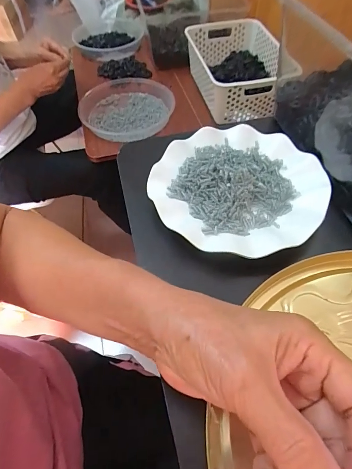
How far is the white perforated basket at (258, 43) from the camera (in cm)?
80.0
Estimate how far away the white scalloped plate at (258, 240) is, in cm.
34.3
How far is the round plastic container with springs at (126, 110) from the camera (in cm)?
81.7
